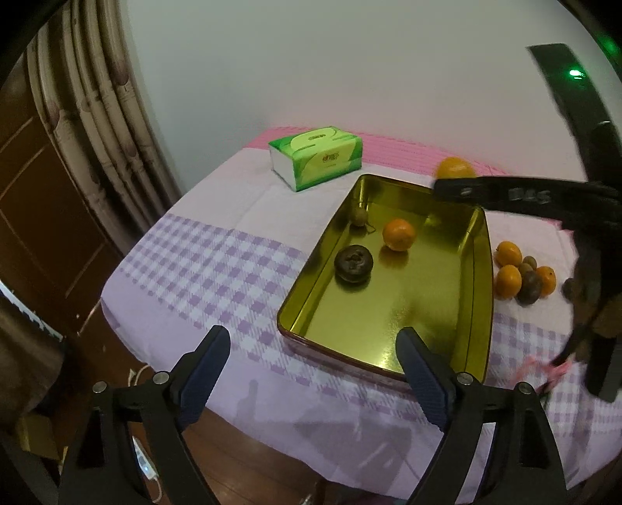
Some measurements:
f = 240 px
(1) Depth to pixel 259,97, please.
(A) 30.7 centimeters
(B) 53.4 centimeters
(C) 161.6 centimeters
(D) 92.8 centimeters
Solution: B
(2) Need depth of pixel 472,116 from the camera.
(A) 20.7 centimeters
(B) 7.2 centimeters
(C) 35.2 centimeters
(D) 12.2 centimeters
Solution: C
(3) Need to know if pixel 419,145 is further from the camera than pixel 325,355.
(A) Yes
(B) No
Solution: A
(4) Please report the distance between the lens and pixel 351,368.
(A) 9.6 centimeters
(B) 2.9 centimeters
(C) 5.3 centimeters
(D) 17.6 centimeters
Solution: D
